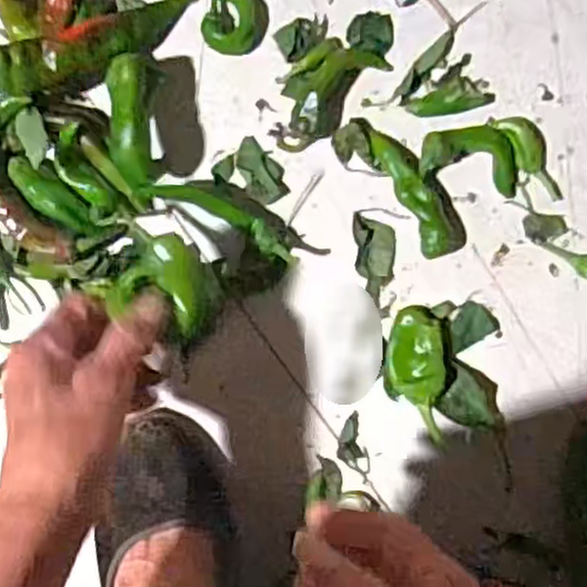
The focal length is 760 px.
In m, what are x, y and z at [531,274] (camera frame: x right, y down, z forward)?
(0.149, -0.012, 0.484)

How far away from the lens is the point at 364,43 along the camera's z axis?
46.2 centimetres

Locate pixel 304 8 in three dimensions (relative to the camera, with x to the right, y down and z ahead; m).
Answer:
(0.007, -0.174, 0.466)

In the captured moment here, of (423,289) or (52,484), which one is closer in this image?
(52,484)

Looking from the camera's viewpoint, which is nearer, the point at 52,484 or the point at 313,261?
the point at 52,484

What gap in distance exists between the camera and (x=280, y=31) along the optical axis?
46.7cm

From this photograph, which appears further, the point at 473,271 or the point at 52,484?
the point at 473,271

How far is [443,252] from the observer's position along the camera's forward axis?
0.474 m

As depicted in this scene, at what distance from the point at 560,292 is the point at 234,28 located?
259 mm

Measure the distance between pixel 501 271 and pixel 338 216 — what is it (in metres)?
0.107

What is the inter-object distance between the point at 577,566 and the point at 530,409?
0.108m

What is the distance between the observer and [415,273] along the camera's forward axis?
48.2 cm

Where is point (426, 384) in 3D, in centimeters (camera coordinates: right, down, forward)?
(8.2, 5.7, 47.3)

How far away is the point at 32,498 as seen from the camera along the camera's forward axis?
0.323m

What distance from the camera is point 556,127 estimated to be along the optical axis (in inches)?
18.66

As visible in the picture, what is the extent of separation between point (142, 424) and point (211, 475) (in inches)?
2.26

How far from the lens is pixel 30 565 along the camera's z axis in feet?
1.034

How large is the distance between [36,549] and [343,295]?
246 mm

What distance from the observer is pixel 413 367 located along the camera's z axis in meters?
0.472

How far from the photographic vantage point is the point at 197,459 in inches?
19.18

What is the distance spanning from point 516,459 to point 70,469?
0.296 m
